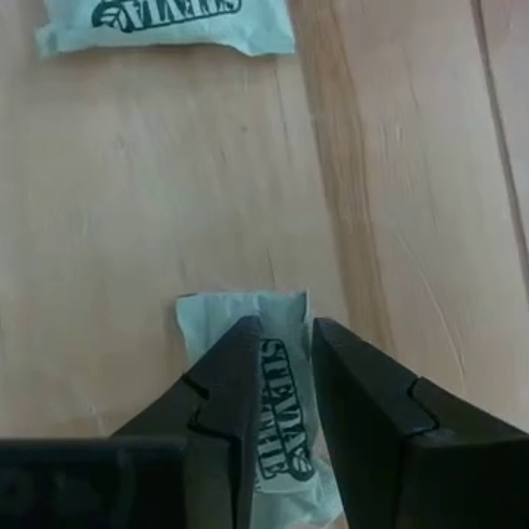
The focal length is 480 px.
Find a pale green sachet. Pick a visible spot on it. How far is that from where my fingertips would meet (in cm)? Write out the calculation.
Where the fingertips would meet: pixel (297, 344), depth ≈ 10.9 cm
Pale green sachet: pixel (246, 24), depth ≈ 10.4 cm
Forward = object depth − fingertip depth = 10.4 − 10.9 = -0.5 cm
Right of the fingertips ≈ -1.1 cm
Down from the fingertips ≈ -7.1 cm
Total distance = √(forward² + right² + down²) = √((-0.5)² + (-1.1)² + (-7.1)²) = 7.2 cm
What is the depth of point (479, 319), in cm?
11.3
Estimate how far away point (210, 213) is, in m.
0.110
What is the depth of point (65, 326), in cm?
10.9
